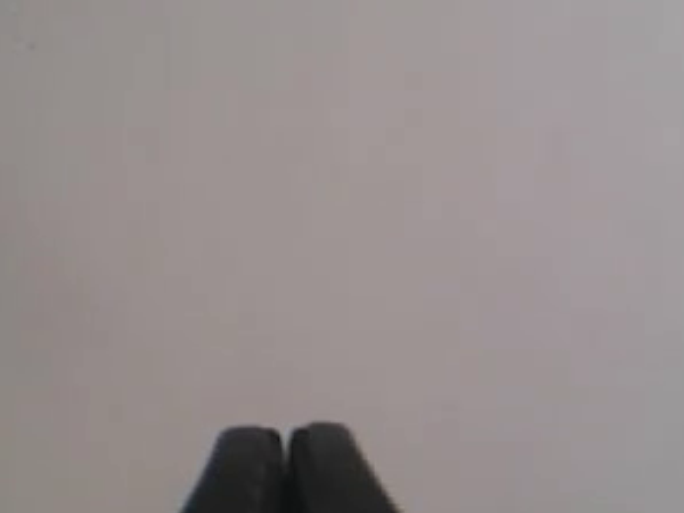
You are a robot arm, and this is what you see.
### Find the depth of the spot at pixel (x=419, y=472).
70.2 centimetres

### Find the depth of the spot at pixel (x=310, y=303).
68.2 centimetres

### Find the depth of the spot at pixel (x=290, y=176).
66.7 centimetres

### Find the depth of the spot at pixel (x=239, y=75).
65.4 centimetres

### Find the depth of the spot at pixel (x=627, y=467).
69.8 centimetres

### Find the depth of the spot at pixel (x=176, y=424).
69.6 centimetres

